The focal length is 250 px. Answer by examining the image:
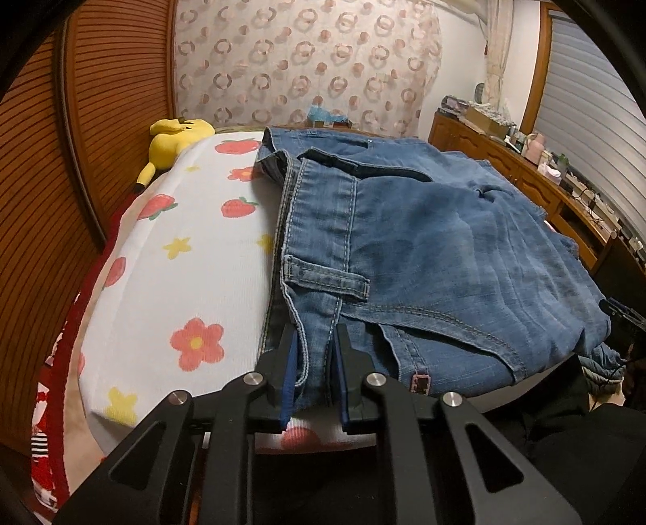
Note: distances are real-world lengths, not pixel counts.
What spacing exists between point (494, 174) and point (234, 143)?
1.712 feet

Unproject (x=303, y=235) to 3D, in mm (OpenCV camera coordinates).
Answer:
(-8, -23, 149)

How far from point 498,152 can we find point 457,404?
1818 millimetres

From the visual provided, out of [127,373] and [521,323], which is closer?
[127,373]

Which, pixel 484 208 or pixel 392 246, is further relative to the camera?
pixel 484 208

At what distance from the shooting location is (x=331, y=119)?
1.675m

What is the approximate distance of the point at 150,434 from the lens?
48mm

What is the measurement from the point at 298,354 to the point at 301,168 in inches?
5.14

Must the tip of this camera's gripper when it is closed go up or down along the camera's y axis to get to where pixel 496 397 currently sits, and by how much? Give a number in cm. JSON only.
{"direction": "down", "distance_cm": 4.2}

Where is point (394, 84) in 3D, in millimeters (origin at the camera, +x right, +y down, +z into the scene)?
(634, -1540, 1552)

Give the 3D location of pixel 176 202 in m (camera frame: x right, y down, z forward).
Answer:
(-0.142, -0.071, 0.219)

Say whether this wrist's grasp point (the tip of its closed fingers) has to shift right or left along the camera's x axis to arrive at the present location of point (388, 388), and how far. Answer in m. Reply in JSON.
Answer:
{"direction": "right", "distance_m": 0.023}

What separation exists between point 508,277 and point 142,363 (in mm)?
257

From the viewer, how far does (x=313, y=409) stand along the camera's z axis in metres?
0.112

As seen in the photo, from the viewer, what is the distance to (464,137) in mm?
1486

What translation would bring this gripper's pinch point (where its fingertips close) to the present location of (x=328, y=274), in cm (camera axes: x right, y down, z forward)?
(0.7, -3.4, 1.0)

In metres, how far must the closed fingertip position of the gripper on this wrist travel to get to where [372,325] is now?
0.031

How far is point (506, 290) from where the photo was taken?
0.475 ft

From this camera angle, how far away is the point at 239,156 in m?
0.304

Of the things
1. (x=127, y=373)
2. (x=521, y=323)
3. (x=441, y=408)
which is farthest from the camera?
(x=521, y=323)

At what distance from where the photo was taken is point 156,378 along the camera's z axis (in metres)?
0.109

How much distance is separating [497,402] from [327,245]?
6.00 inches

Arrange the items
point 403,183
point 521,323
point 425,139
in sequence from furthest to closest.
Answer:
point 425,139 → point 403,183 → point 521,323

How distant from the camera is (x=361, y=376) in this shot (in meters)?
0.081

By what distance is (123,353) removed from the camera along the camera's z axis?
11.3cm

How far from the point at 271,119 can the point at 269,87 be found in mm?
278
